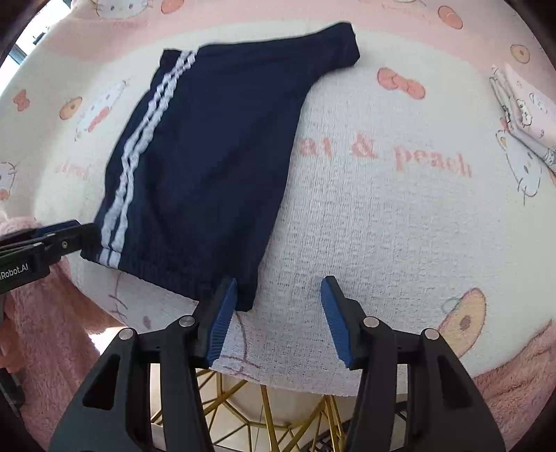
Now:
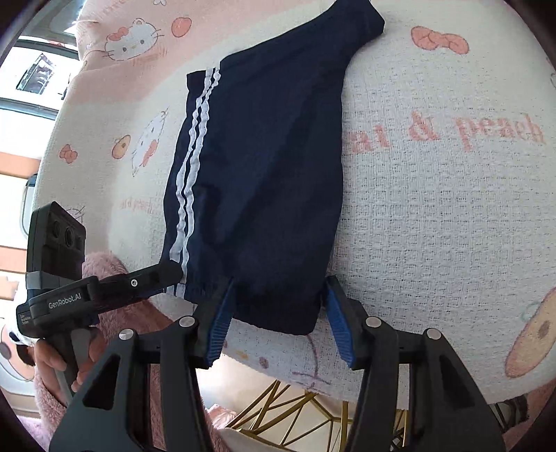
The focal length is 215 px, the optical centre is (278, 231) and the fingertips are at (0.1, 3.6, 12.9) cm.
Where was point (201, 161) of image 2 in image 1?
[155, 134]
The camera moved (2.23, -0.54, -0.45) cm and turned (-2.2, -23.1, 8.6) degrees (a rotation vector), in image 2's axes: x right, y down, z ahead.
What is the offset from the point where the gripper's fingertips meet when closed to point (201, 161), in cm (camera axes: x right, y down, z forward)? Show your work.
In image 1: (155, 134)
Lens distortion: too large to triangulate
Depth: about 16.7 cm
Right of the camera: about -6.5 cm
Down from the camera: about -5.9 cm
From the fingertips = (right, down, depth) - fingertips = (-6.5, -5.9, 16.7) - (0.1, 3.6, 12.9) = (-6.6, -9.5, 3.8) cm
Between the fingers? no
